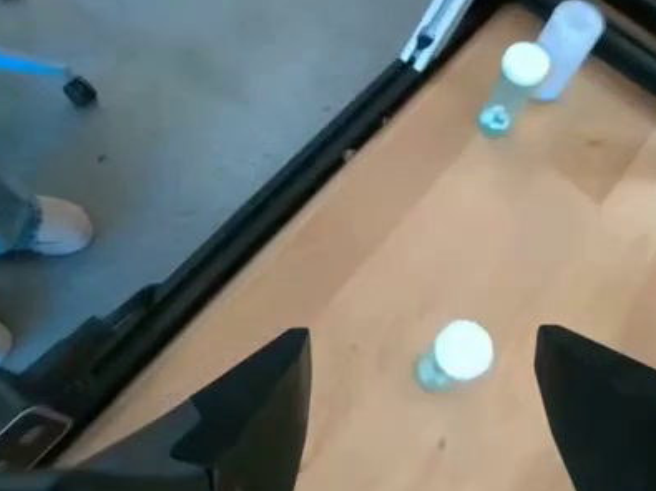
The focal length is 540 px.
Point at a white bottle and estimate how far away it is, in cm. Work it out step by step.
Location: (572, 32)
Opposite edges: (540, 36), (582, 63)
Size in the image = √((582 − 540)² + (63 − 36)²) = 50 px
Real size ≈ 3.3 cm
Distance = focal length × real size ÷ size in the image = 540 × 3.3 ÷ 50 = 35.6 cm
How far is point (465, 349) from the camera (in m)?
0.244
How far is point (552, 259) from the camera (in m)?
0.337
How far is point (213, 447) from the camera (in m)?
0.062
